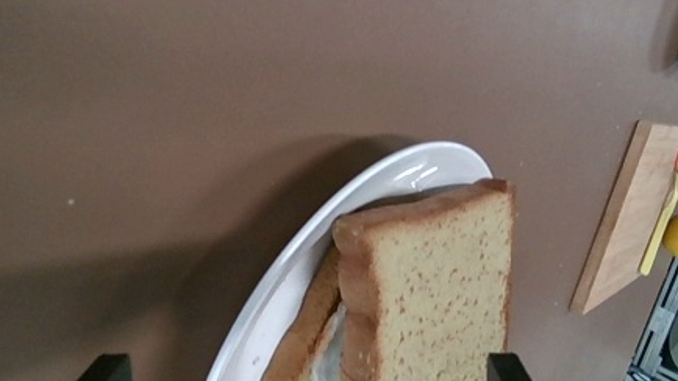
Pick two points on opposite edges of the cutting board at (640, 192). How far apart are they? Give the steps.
Actual size ~ 24.0 cm
Edges: (590, 309), (669, 127)
Size in the image = sqrt((669 - 590)**2 + (309 - 127)**2) = 198 px
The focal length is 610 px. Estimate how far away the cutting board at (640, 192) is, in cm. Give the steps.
Depth = focal length * actual size / size in the image = 610 * 24.0 / 198 = 73.9 cm
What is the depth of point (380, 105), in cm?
28.5
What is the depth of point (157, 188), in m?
0.203
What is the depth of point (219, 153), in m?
0.219
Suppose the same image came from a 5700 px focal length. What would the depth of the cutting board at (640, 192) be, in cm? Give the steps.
Depth = focal length * actual size / size in the image = 5700 * 24.0 / 198 = 690.9 cm
